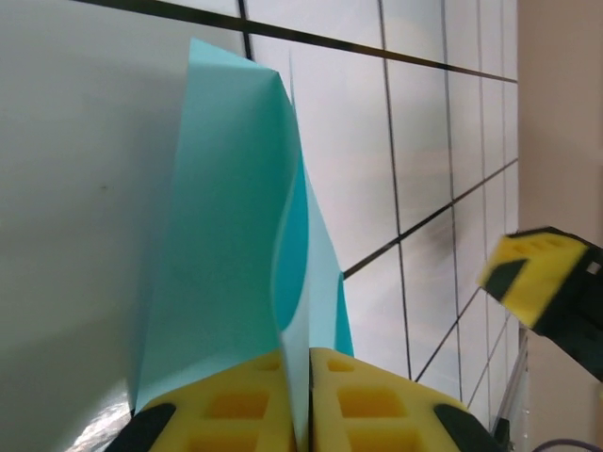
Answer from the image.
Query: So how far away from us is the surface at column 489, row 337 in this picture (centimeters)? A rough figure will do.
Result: Around 41 centimeters.
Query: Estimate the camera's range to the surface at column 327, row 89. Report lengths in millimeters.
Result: Around 155 millimeters.
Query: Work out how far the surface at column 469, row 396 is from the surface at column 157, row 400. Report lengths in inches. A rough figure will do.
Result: Around 14 inches.
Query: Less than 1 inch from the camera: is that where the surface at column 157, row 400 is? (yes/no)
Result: No.
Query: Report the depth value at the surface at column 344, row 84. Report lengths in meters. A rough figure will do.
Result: Around 0.16 meters.
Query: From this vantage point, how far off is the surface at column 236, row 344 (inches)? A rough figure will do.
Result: Around 5 inches.
